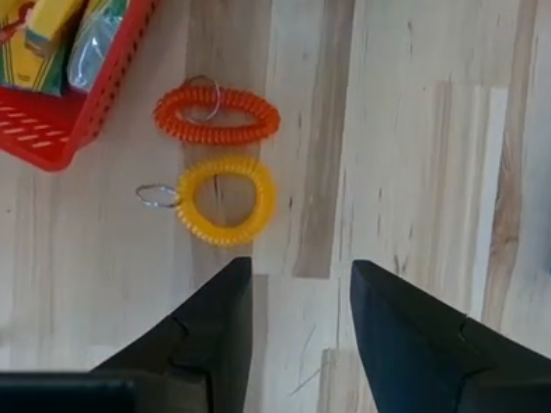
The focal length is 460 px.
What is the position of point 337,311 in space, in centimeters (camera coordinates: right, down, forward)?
(3.4, 5.9, 25.7)

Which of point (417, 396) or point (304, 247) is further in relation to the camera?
point (304, 247)

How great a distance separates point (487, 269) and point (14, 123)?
25.8 centimetres

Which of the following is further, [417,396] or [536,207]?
[536,207]

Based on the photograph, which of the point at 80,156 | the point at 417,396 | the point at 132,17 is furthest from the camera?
the point at 80,156

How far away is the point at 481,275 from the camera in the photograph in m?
0.259

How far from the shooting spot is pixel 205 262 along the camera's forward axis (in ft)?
0.827

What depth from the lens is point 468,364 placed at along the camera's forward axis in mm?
61

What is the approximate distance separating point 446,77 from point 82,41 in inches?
7.34

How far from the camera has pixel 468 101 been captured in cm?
25.0

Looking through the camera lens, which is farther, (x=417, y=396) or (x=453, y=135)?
(x=453, y=135)

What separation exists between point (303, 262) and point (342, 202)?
40mm

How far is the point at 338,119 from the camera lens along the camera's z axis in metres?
0.248

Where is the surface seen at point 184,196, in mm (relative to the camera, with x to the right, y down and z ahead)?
(-49, -5, 244)

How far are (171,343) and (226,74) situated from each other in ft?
0.660

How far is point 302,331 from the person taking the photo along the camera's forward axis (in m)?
0.257

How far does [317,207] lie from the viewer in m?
0.252

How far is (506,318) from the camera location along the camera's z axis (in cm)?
26.1

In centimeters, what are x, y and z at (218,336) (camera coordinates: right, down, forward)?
(-0.9, 1.9, 6.7)

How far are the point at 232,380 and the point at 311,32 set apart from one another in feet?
0.690

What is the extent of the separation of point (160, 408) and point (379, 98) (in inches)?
9.12

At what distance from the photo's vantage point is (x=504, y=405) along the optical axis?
52 millimetres

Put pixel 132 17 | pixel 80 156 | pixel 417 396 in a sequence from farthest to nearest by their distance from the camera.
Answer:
pixel 80 156 → pixel 132 17 → pixel 417 396
